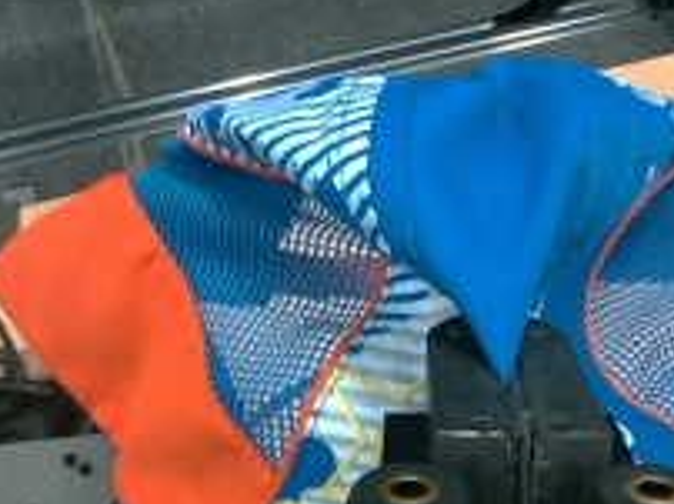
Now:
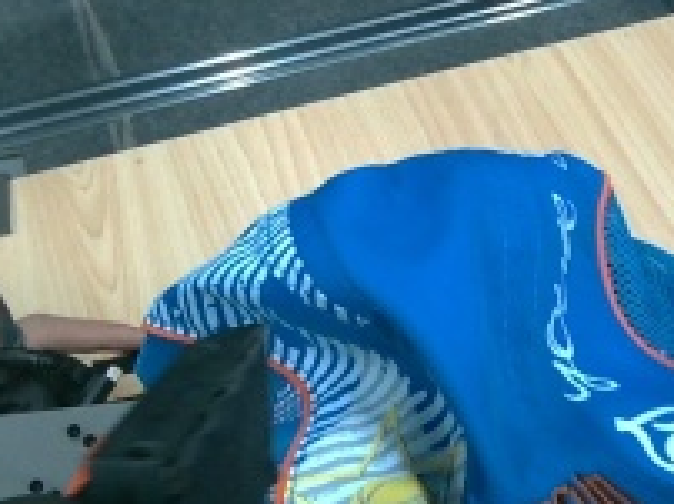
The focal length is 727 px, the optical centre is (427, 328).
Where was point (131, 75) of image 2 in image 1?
[143, 97]
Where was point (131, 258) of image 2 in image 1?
hidden
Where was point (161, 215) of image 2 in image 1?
hidden
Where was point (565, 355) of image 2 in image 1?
hidden
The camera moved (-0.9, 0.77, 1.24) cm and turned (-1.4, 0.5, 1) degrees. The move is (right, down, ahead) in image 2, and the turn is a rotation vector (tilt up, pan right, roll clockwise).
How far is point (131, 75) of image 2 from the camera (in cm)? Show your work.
Same point in image 1: (143, 97)
Lens distortion: small
With the camera's turn undone = (143, 97) rotated by (1.4, -0.5, -1) degrees = (129, 82)
Parallax in y = 82 - 75 = 7 px, too small to triangulate
Depth: about 129.6 cm
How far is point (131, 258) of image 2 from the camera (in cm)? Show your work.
Same point in image 1: hidden, so can't triangulate
Depth: about 42.5 cm
